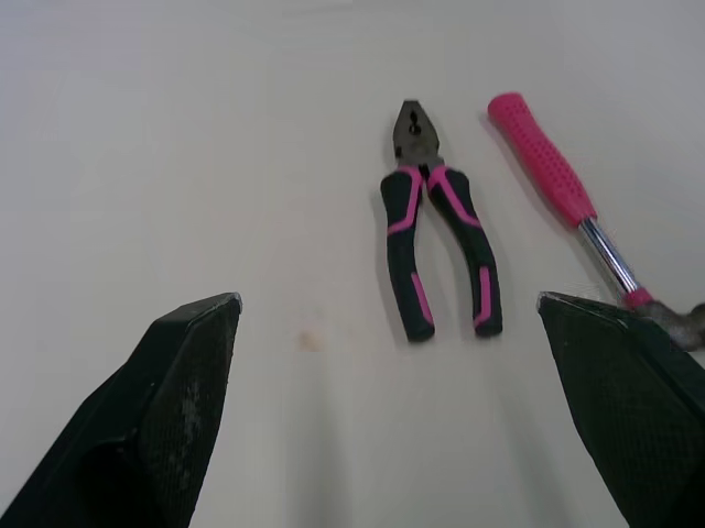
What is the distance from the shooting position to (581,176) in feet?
0.847

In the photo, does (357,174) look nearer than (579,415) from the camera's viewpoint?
No

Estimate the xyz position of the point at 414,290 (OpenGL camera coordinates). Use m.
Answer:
(0.028, -0.011, -0.204)

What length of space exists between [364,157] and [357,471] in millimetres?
179

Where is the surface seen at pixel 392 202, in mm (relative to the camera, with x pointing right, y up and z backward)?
(20, 34, -231)

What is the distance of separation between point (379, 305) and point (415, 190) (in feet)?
0.213

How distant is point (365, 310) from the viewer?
21.7cm

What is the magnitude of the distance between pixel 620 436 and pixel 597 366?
12mm

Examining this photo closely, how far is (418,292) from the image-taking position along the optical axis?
204mm

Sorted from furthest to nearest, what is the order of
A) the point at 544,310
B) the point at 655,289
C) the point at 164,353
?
the point at 655,289 > the point at 544,310 > the point at 164,353

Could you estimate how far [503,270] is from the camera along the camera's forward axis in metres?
0.228

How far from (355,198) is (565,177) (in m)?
0.118

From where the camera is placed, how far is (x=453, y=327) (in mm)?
212

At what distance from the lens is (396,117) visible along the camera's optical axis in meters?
0.289

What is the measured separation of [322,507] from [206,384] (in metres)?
0.118

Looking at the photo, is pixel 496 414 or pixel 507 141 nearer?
pixel 496 414

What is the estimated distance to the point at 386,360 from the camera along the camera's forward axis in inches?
8.01

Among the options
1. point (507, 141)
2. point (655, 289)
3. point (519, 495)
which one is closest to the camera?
point (519, 495)

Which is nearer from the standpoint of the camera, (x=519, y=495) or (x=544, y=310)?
(x=544, y=310)

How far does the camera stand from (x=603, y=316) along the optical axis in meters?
0.079

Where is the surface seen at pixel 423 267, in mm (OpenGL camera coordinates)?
(35, -1, -227)

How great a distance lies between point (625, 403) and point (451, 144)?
22.6cm

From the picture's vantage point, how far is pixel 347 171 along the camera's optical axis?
266mm
